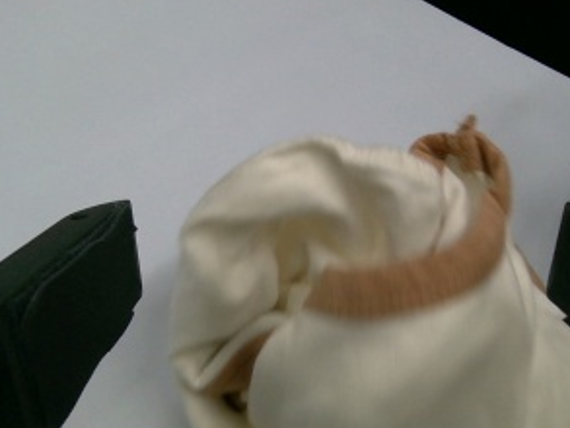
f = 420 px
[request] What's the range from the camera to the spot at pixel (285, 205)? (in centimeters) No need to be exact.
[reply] roughly 11 cm
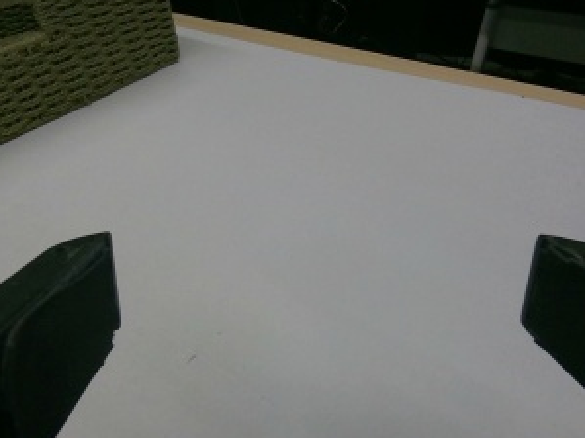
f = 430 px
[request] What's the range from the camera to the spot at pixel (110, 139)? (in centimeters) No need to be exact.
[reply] roughly 38 cm
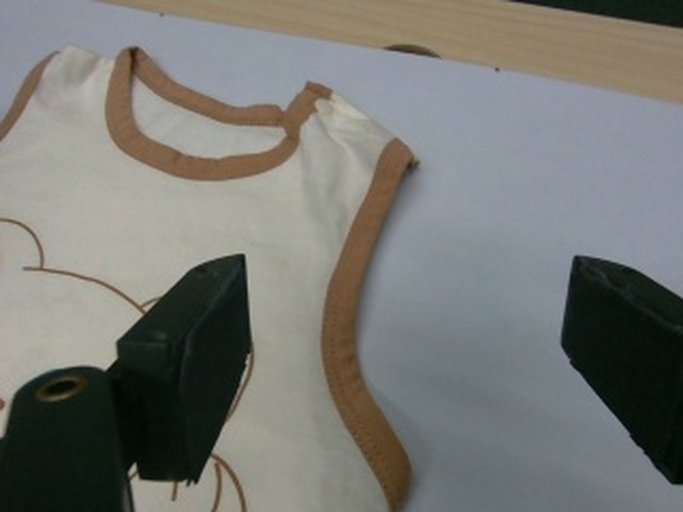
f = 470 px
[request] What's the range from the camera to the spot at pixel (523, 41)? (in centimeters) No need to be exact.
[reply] roughly 27 cm
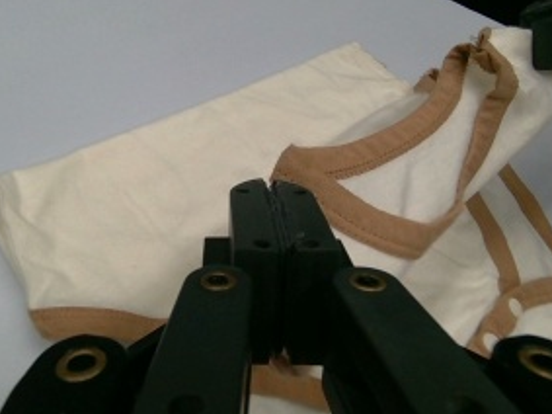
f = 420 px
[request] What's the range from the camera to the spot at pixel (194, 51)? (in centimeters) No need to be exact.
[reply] roughly 30 cm
